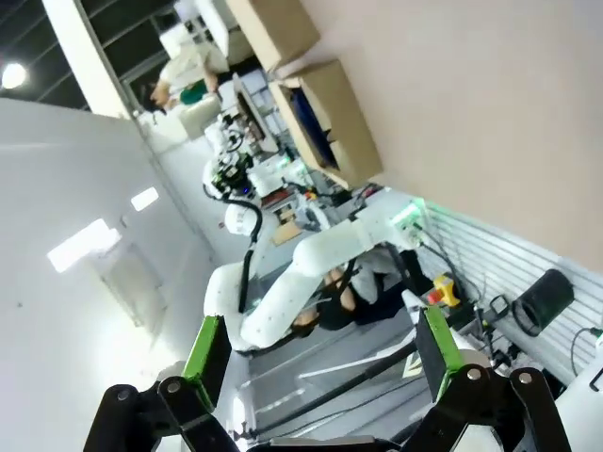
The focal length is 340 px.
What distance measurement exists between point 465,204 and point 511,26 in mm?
279

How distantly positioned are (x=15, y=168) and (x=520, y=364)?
3.136 m

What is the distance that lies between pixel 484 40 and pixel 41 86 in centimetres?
681.2

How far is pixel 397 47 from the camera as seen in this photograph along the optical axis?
0.378 meters

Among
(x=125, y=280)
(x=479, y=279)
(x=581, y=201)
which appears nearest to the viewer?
(x=581, y=201)

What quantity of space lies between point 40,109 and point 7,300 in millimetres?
2167

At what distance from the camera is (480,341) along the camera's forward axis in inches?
32.36

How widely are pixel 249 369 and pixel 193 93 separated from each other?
12.714 ft

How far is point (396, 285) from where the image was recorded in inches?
119.74

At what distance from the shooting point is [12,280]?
155.9cm

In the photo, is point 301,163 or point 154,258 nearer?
point 301,163

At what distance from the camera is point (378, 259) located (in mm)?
2820

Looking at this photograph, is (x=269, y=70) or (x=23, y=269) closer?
(x=269, y=70)

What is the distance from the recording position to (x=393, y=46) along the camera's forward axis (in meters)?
0.384

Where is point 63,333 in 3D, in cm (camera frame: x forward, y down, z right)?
(181.7, 65.3, -156.3)

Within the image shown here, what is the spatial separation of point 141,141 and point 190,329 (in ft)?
11.932

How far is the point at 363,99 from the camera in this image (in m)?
0.574

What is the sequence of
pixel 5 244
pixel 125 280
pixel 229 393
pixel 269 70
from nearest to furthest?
pixel 269 70
pixel 5 244
pixel 125 280
pixel 229 393

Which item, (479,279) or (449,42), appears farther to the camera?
(479,279)

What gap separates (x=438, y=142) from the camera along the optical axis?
42.8cm

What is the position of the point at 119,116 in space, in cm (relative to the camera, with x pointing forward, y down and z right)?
(528.5, -209.7, -324.3)

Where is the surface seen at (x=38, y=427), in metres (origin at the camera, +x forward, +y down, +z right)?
(1.204, 1.009, -1.380)

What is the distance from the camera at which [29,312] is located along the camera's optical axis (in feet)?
5.246
